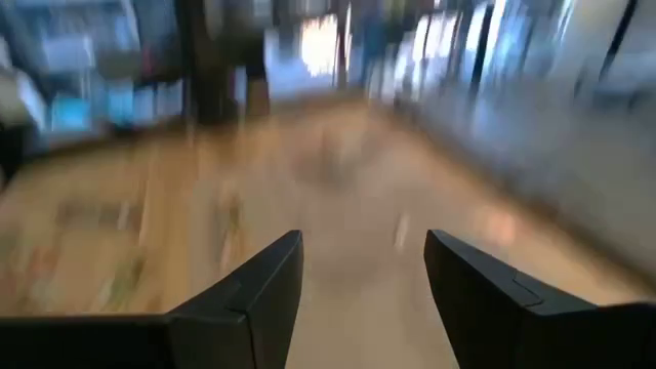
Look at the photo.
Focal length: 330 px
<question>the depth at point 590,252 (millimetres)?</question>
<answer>Depth: 372 mm.</answer>
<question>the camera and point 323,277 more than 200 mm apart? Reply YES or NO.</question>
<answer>YES</answer>
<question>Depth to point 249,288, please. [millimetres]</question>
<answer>68 mm from the camera.</answer>
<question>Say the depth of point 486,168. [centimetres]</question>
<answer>I'd say 52.0 cm.</answer>
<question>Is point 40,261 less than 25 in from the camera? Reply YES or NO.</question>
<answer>YES</answer>
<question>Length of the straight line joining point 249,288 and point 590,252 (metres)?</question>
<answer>Estimated: 0.436 m.</answer>
